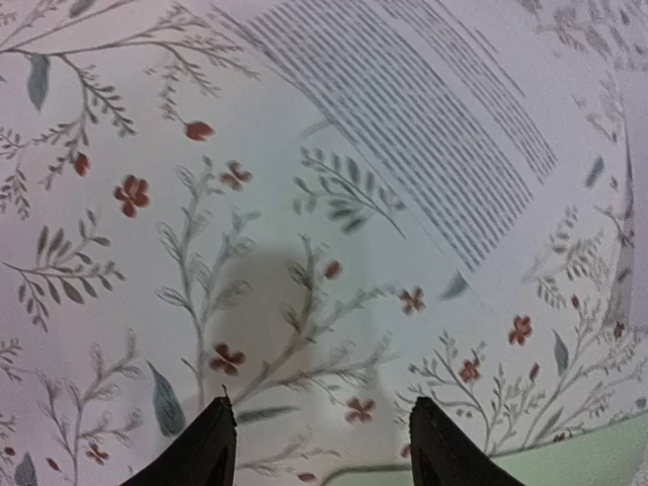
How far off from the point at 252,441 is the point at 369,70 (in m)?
0.178

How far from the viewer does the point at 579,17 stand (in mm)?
188

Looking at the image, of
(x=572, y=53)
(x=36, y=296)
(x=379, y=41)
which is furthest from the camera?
(x=572, y=53)

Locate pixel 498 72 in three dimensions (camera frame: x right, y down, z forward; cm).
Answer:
(10.1, -9.4, 16.4)

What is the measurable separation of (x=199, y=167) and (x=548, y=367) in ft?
0.684

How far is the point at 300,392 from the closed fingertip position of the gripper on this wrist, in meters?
0.046

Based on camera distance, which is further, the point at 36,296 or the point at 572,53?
the point at 572,53

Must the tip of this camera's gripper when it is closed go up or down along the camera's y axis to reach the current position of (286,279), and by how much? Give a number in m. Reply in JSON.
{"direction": "up", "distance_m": 0.036}

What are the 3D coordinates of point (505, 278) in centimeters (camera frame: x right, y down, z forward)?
(9.2, 2.1, 15.6)

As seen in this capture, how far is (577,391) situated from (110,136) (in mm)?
295

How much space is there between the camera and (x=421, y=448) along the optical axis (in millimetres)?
80

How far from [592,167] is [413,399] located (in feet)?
0.598

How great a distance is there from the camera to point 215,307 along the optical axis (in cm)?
13.3

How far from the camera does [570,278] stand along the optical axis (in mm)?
164

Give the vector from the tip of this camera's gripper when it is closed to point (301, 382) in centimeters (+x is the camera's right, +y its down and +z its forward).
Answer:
(-0.9, 0.8, 4.4)

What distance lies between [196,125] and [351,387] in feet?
0.430

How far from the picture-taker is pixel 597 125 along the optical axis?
0.178 meters

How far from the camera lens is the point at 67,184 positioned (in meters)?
0.124

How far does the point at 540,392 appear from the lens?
6.18 inches

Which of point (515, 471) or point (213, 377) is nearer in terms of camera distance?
point (213, 377)

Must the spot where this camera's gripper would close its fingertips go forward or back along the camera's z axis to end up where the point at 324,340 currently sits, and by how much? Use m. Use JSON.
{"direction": "forward", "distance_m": 0.047}

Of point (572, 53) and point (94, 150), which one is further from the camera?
point (572, 53)

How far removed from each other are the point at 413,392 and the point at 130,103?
184 millimetres

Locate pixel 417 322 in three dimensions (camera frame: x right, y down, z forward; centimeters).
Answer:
(4.3, 3.8, 14.6)

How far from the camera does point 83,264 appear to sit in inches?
4.88

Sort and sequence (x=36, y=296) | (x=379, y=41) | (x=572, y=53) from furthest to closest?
1. (x=572, y=53)
2. (x=379, y=41)
3. (x=36, y=296)

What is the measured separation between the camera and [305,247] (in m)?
0.140
